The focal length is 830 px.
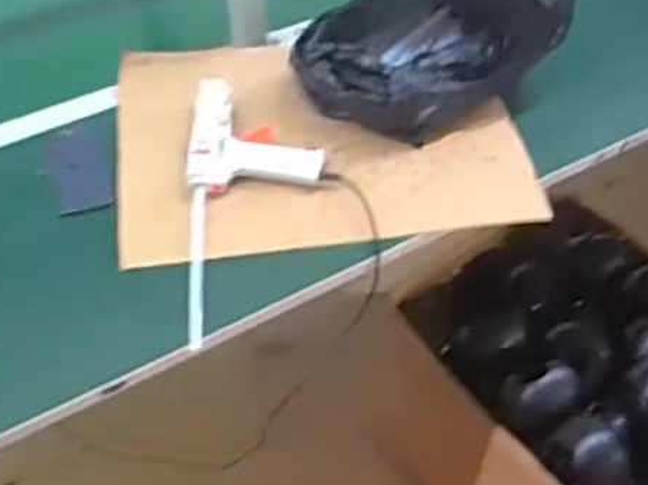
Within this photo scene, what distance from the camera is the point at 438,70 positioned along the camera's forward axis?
1.074m

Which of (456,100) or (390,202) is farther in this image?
(456,100)

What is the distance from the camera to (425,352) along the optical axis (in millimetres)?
1331

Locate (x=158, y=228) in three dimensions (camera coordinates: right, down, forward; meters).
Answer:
(-0.193, -0.015, 0.981)

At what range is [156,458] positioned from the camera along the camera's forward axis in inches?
49.17

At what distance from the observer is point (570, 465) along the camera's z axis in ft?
4.020

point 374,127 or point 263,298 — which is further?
point 374,127

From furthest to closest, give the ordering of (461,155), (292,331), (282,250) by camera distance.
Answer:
(292,331) → (461,155) → (282,250)

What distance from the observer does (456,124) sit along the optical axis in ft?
3.620

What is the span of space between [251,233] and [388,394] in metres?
0.493

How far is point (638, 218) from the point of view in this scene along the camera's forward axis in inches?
86.29

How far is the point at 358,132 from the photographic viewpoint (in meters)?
1.081

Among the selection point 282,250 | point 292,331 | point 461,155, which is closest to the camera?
point 282,250

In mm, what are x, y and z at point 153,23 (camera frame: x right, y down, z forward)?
(-296, -381, 1483)

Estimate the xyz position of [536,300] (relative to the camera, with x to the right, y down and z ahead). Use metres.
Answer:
(0.379, 0.105, 1.467)

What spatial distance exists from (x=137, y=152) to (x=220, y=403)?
17.63 inches

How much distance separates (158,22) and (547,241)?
2.640 feet

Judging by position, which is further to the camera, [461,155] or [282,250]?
[461,155]

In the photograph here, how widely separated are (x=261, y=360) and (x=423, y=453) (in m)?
0.305

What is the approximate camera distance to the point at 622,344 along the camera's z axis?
1.406 metres

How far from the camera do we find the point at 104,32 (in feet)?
4.682

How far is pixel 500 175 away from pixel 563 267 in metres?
0.557

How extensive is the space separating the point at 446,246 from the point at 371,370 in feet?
0.927
